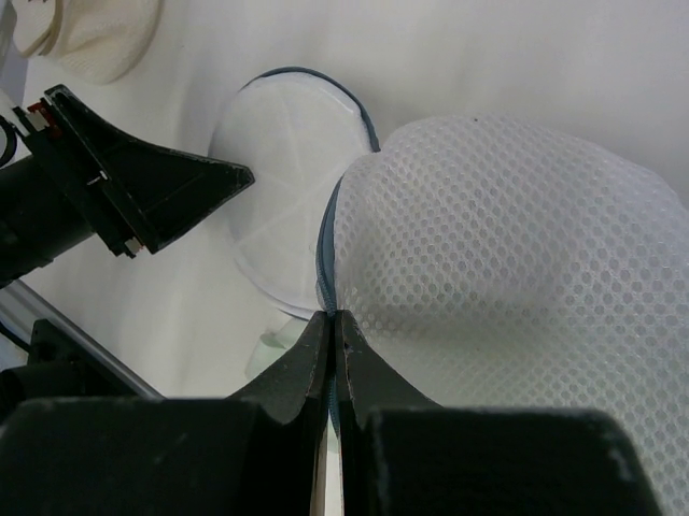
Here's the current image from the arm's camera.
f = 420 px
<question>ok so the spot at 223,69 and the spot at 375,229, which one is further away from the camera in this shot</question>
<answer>spot at 223,69</answer>
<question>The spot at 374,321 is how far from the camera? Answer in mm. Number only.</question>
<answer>168</answer>
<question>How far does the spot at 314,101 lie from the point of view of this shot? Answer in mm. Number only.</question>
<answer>247</answer>
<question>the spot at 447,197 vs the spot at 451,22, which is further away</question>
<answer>spot at 451,22</answer>
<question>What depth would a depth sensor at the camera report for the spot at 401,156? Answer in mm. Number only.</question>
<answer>176</answer>
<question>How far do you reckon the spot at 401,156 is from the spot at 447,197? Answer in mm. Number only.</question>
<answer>27</answer>
